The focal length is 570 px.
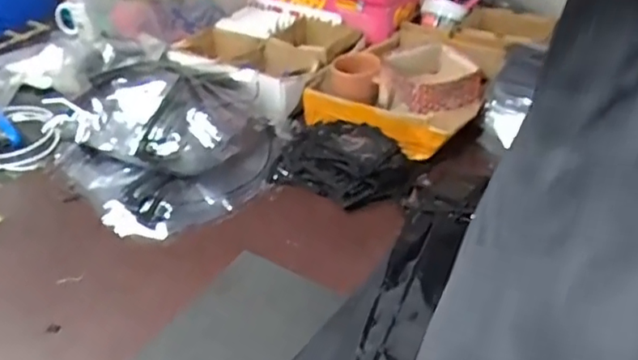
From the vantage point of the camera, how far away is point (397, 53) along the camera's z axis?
106.7 cm

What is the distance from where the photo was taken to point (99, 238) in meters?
0.790

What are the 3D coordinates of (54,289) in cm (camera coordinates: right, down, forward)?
(-33.3, 13.7, 72.3)

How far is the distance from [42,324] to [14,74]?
2.199 ft

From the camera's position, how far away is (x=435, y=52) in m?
1.104

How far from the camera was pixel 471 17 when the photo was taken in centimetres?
122.2

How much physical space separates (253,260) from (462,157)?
365 mm

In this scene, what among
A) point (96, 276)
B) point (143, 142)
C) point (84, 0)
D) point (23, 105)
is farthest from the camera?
point (84, 0)

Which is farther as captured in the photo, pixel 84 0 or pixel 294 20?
pixel 84 0

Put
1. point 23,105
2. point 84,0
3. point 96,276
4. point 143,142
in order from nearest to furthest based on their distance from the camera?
point 96,276
point 143,142
point 23,105
point 84,0

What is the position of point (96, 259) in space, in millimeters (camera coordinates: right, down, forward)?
(-295, 106, 761)

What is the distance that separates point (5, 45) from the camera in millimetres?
1431

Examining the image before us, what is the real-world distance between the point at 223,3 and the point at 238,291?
0.875 metres

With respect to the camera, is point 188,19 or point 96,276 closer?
point 96,276

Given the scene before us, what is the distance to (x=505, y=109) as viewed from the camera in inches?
34.37

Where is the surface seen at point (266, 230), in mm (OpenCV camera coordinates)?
(-71, 69, 778)

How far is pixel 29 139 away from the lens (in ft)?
3.558

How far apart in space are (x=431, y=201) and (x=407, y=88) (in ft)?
0.929

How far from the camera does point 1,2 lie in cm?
173.6

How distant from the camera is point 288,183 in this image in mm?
854

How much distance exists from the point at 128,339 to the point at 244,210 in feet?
0.782

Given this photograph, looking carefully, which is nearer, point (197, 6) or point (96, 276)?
point (96, 276)

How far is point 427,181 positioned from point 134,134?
0.424 metres
